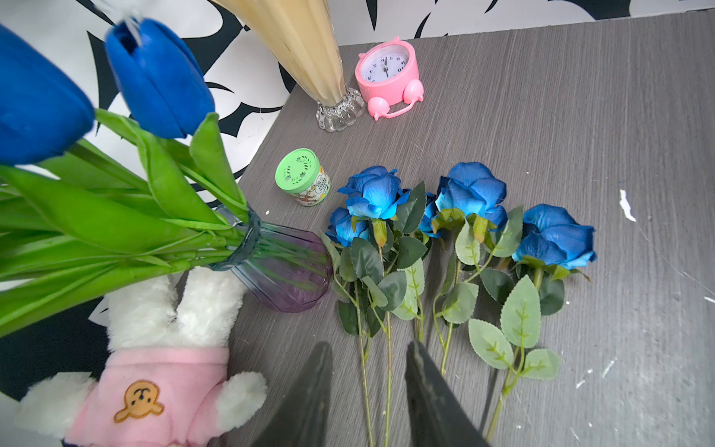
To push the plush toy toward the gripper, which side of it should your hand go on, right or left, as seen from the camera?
left
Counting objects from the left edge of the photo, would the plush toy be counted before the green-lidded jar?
yes
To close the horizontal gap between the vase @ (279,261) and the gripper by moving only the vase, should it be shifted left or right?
right
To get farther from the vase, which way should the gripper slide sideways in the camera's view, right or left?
right
